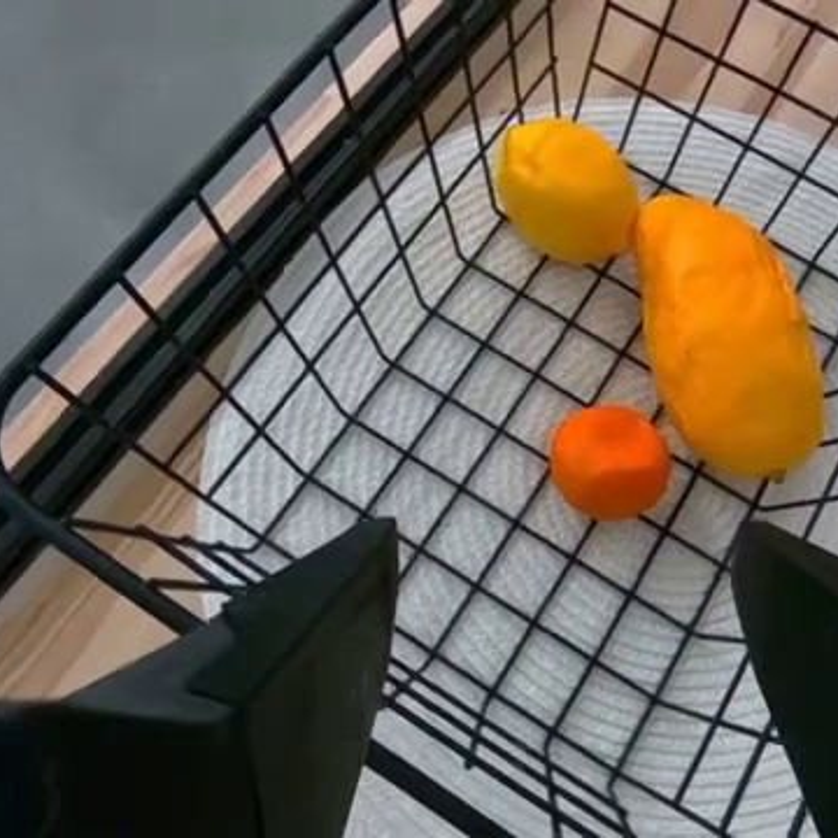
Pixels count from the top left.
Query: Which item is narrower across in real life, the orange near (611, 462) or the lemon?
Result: the orange
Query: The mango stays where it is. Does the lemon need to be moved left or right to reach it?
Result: right
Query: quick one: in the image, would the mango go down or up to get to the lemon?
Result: up
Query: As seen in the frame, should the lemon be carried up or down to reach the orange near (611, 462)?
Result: down
